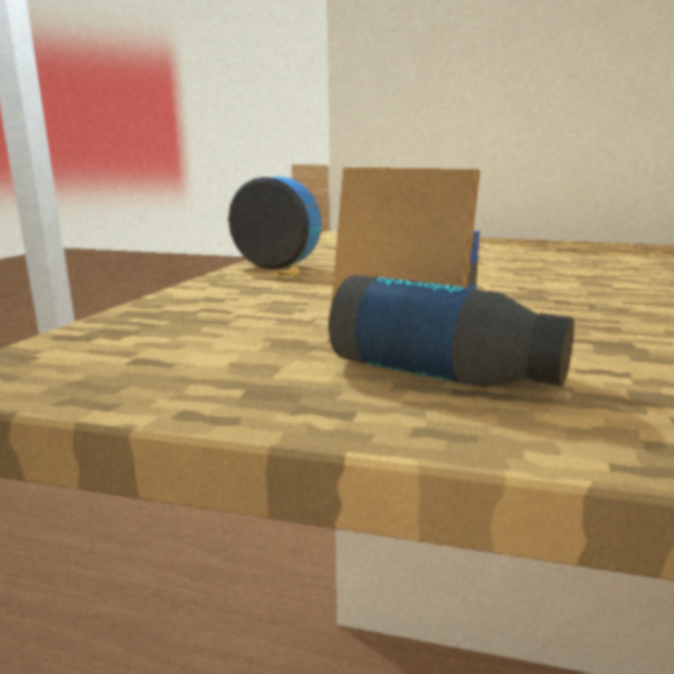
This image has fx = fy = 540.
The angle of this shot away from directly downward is 72 deg.
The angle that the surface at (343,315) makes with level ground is 71 deg.
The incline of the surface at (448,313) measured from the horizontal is 50 deg.
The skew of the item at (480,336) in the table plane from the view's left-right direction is 33 deg.
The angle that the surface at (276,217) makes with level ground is 90 deg.
